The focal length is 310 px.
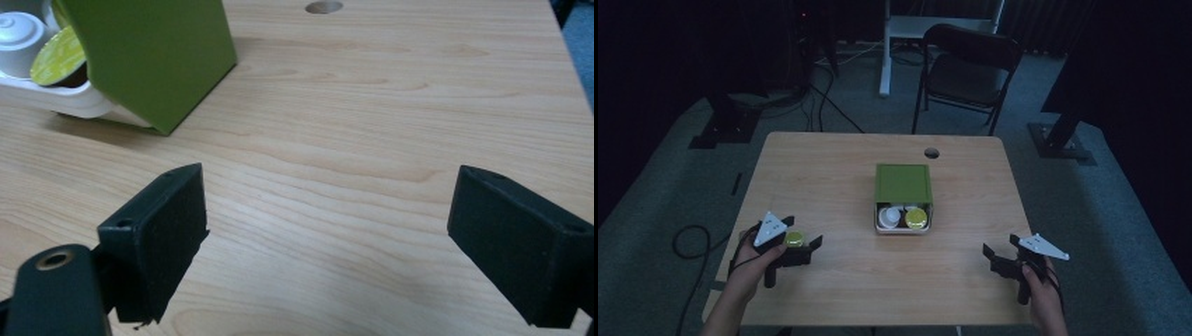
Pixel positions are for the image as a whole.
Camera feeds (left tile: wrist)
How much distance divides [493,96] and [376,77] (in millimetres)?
92

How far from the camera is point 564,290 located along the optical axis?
0.207 ft

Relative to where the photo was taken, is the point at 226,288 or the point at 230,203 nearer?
the point at 226,288

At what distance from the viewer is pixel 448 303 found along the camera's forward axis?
0.445 feet

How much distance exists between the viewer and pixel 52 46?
0.196 metres

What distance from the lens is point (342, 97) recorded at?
0.253 m

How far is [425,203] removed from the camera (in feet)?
0.567

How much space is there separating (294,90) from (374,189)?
0.415ft

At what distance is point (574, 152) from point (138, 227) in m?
0.239

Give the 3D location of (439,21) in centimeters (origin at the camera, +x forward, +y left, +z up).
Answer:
(33.0, -15.6, 15.9)

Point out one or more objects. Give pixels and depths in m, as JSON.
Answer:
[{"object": "box", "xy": [153, 47], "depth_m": 0.210}]

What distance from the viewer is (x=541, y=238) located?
6.5 cm

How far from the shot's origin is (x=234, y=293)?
150 mm

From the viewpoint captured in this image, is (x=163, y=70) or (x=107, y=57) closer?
(x=107, y=57)

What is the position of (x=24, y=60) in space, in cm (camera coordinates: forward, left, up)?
(21.1, 19.0, 7.5)

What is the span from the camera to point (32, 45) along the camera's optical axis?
0.209m

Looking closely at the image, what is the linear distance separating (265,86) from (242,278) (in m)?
0.179

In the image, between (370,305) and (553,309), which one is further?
(370,305)
